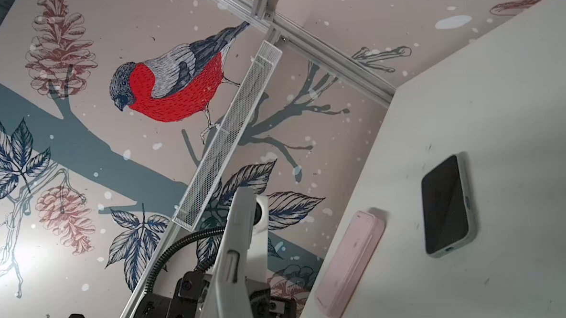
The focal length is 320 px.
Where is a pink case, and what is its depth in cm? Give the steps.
Location: (336, 286)
Opposite edges: (323, 313), (372, 214)
Apparent size = sqrt((372 - 323)^2 + (313 - 214)^2) = 110 px
Actual size ≈ 19.9 cm
Distance from the camera = focal length * actual size / apparent size = 320 * 19.9 / 110 = 57.9 cm
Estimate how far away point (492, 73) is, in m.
0.516
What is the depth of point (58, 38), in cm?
79.1
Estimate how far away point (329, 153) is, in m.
0.883
